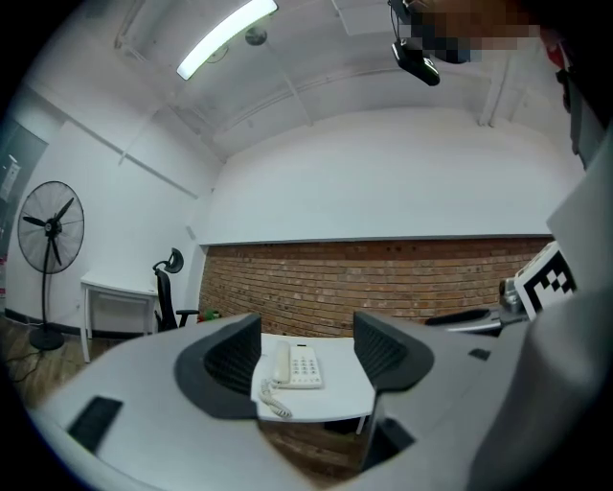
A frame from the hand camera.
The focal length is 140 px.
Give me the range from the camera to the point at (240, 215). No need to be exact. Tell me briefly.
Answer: Depth: 156 cm.
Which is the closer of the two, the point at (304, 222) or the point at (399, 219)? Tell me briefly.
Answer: Should be the point at (399, 219).
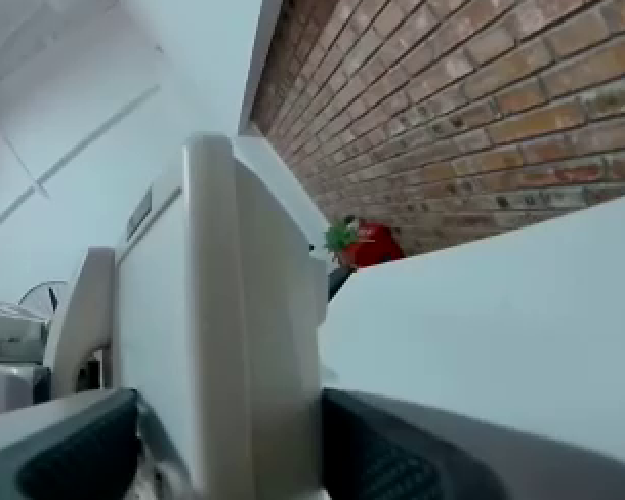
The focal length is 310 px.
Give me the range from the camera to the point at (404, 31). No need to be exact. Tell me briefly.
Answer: Depth: 65 cm.
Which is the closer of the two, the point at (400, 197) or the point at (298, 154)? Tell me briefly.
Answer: Should be the point at (400, 197).
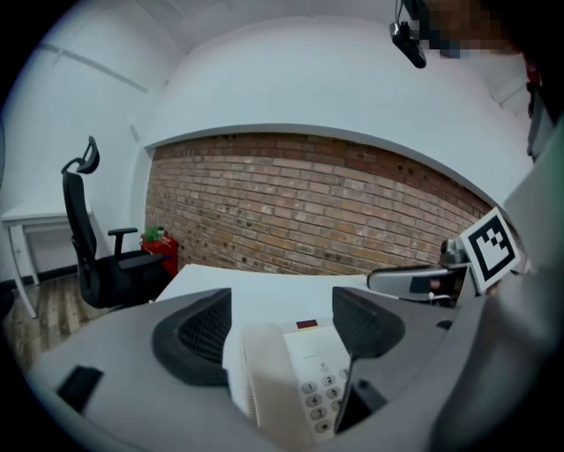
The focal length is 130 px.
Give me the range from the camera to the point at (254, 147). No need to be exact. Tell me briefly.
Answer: Depth: 77 cm.
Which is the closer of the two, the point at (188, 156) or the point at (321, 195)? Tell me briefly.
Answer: Should be the point at (321, 195).
